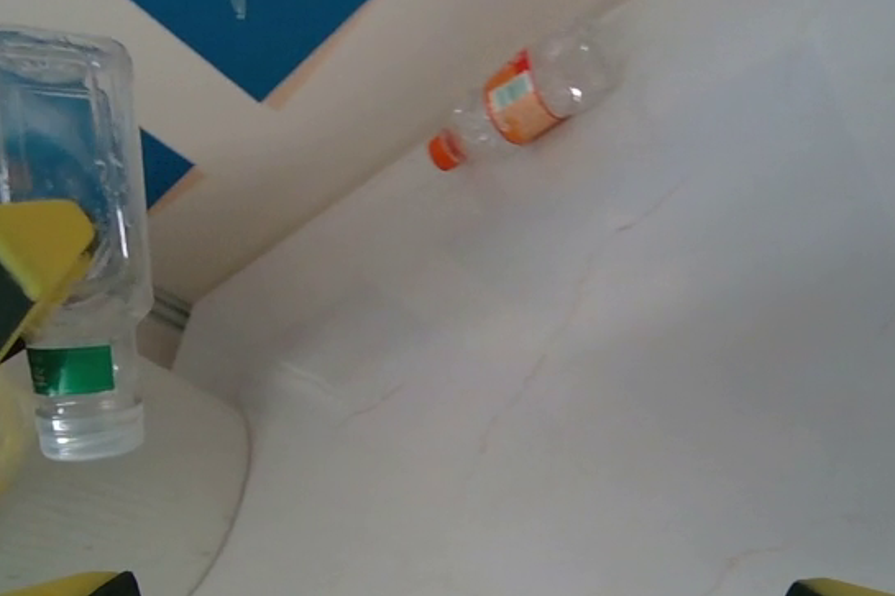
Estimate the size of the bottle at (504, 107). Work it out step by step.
Actual size ≈ 15.4 cm
Endpoints: (429, 151), (606, 50)
Size in pixels = √((606 - 429)² + (151 - 50)²) = 204 px
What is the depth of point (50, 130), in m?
0.249
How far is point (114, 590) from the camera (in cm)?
8.7
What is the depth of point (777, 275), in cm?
31.0
